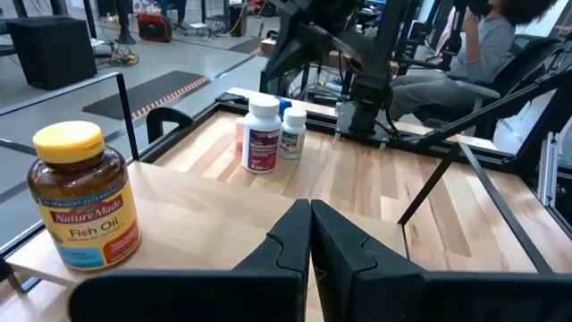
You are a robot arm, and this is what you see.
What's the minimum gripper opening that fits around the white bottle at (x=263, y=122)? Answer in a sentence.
To fit around the white bottle at (x=263, y=122), the fingers should spread 6.1 centimeters.
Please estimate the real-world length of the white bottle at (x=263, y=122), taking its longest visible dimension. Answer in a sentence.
Judging from the image, the white bottle at (x=263, y=122) is about 13.3 centimeters long.
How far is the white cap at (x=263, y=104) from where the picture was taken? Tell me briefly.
The depth of the white cap at (x=263, y=104) is 47.0 centimeters.
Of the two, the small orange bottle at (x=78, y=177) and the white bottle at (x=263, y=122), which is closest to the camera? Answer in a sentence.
Between the small orange bottle at (x=78, y=177) and the white bottle at (x=263, y=122), the one that comes first in depth is the small orange bottle.
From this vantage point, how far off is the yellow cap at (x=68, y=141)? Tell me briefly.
The depth of the yellow cap at (x=68, y=141) is 22.3 centimeters.
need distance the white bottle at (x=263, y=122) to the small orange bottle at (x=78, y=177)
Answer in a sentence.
Between the white bottle at (x=263, y=122) and the small orange bottle at (x=78, y=177), the distance is 28.8 centimeters.
